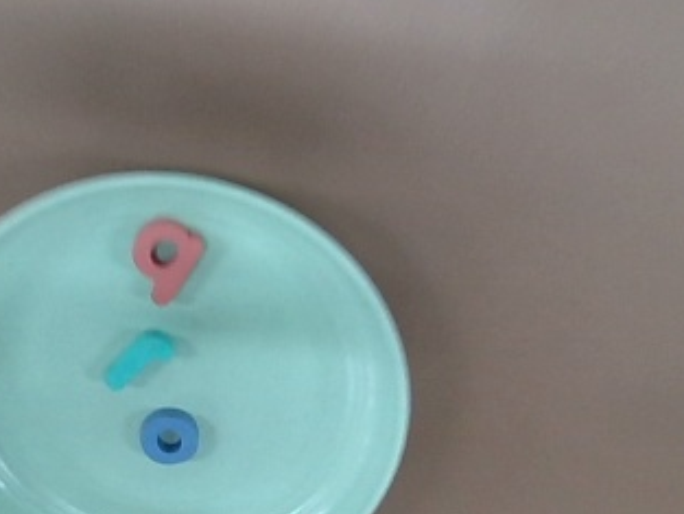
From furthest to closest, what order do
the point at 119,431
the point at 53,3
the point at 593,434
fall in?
1. the point at 593,434
2. the point at 119,431
3. the point at 53,3

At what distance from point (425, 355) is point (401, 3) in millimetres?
143

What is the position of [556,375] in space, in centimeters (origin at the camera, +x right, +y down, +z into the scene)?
(8.9, 5.0, 37.4)

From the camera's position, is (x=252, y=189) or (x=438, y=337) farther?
(x=438, y=337)

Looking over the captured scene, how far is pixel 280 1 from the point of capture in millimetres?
311

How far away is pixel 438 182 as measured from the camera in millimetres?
340

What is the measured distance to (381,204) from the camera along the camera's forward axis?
341 mm

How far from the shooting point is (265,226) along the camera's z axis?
325 mm

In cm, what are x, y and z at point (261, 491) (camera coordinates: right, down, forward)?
(-3.6, 10.3, 37.2)

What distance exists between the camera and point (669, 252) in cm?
36.1

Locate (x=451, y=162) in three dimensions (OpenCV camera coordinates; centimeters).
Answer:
(4.1, -3.6, 33.8)

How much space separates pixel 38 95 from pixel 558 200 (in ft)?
0.678

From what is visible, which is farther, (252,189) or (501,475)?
(501,475)

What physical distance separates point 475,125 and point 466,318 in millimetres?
80

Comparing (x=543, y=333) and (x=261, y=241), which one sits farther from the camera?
(x=543, y=333)

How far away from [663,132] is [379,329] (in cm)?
13.2

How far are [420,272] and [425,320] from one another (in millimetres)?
21

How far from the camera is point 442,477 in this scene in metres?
0.387

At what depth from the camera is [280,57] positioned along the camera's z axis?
12.50 inches

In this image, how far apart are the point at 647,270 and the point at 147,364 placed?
0.684 ft

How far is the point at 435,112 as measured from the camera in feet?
1.087

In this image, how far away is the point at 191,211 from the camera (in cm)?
32.4

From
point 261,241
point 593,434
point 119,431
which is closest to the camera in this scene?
point 261,241
